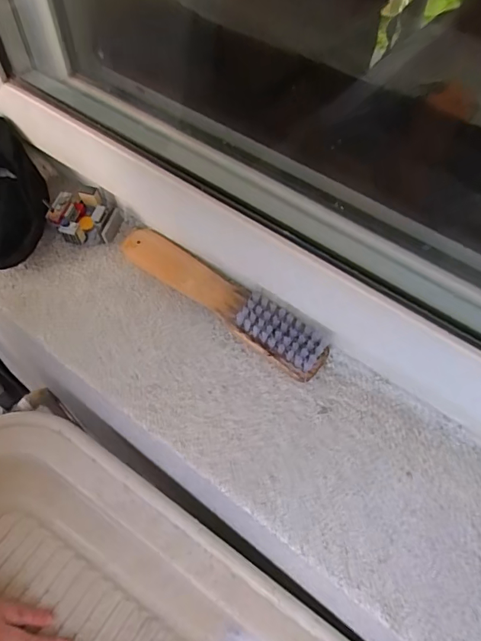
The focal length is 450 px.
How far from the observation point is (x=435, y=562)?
0.31 metres

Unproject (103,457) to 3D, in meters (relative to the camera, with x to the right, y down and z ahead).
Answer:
(-0.140, 0.139, 0.464)

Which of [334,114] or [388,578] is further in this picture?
[334,114]

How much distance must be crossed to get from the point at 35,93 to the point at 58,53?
1.58 inches

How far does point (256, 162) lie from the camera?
0.33m

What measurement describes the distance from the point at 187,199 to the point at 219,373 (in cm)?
14.0

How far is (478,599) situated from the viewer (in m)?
0.30

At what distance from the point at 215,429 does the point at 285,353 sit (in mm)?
79

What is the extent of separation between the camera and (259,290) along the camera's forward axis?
37.3 cm

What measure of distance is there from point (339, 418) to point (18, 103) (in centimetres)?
37.5

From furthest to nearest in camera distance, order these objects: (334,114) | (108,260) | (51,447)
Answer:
(334,114) > (51,447) > (108,260)

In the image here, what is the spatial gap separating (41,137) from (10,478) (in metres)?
0.34

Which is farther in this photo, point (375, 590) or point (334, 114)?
point (334, 114)

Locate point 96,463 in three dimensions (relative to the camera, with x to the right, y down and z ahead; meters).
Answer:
(-0.146, 0.144, 0.460)

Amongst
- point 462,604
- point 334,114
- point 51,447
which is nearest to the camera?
point 462,604

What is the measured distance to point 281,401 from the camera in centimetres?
36.4

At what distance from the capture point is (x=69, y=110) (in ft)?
1.15

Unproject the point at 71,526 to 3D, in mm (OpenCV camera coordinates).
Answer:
(-179, 217, 483)

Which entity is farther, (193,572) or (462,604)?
(193,572)

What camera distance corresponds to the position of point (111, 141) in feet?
1.12

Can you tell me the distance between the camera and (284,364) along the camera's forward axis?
1.187 ft

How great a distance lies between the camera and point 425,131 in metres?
0.67

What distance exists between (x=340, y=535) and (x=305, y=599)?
0.14 meters
